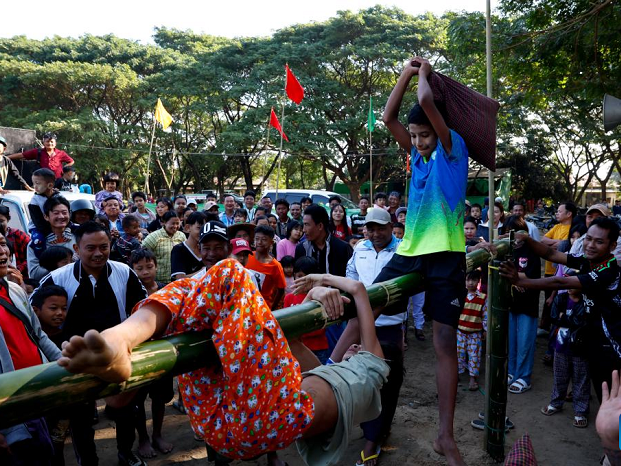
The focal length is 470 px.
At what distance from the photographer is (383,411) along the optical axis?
337 cm

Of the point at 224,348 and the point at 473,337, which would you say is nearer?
the point at 224,348

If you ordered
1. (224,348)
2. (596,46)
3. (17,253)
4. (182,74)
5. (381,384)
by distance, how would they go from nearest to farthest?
(224,348) → (381,384) → (17,253) → (596,46) → (182,74)

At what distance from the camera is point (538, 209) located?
84.0ft

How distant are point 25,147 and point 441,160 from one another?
34.2ft

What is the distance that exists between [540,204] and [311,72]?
1512cm

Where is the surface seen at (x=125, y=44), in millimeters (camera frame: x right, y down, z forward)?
(-9052, -9237, 23136)

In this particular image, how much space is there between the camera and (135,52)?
74.9ft

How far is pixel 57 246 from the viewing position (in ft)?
13.2

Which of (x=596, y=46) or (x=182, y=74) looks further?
(x=182, y=74)

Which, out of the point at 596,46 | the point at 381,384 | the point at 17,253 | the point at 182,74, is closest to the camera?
the point at 381,384

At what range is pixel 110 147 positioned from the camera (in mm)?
22366

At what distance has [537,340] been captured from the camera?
628cm

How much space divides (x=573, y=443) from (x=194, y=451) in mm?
2978

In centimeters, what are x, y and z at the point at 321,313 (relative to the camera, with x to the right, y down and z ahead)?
(4, 29, 169)

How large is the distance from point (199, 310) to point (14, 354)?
4.00 feet

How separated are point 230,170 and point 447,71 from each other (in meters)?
14.7

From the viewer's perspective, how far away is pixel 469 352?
4.85 m

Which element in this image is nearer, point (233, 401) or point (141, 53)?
point (233, 401)

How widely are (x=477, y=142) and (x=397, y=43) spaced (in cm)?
2060

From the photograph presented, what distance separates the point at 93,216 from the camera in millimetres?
4940

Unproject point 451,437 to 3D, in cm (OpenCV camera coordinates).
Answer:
(74, 107, 241)

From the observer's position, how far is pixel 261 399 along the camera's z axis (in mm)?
1551
